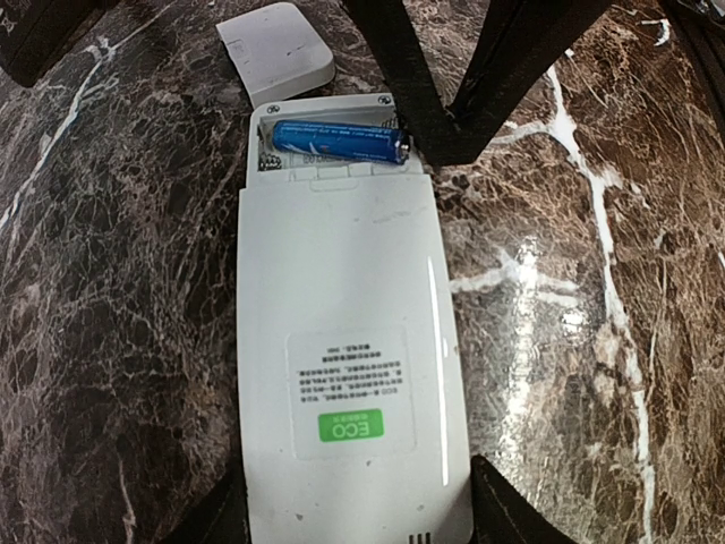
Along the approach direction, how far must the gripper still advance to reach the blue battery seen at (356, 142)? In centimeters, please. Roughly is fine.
About 5 cm along the axis.
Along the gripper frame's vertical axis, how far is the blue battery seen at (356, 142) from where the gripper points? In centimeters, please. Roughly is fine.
Shift 8 cm up.
